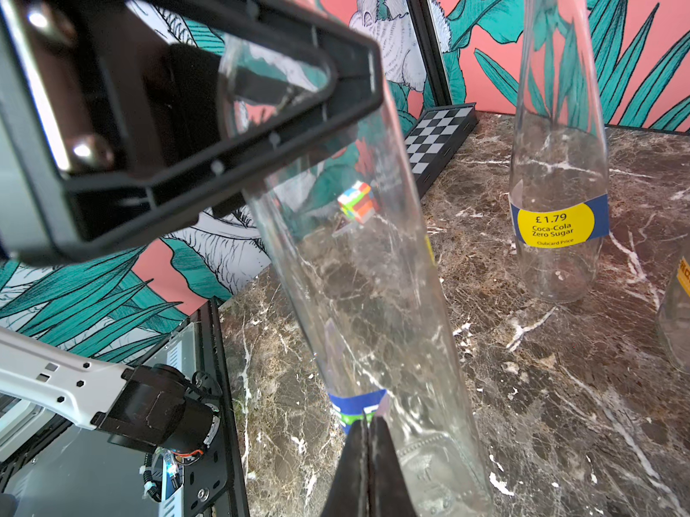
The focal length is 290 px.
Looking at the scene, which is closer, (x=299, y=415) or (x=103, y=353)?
(x=299, y=415)

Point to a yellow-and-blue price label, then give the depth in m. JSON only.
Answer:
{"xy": [561, 226], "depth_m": 0.231}

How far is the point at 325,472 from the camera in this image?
325 millimetres

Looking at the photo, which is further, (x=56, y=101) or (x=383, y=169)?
(x=383, y=169)

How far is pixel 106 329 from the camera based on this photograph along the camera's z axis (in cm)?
63.6

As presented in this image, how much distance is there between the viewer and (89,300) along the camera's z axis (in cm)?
60.1

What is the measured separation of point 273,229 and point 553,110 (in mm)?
212

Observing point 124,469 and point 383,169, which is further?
point 124,469

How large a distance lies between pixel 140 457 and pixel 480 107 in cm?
92.1

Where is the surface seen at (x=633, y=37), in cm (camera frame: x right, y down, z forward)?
(38.6, -27.5, 36.6)

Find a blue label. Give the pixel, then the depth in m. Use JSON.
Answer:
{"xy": [354, 406], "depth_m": 0.106}

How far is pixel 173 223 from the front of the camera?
0.242 feet

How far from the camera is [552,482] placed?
0.225 meters

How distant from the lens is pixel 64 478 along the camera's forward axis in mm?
557

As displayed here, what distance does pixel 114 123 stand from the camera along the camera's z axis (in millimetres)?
66

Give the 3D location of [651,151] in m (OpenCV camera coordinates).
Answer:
(0.409, -0.133, 0.360)

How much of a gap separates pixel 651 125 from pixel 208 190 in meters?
0.615

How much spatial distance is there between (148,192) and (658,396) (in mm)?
364

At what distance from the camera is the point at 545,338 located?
29.3cm
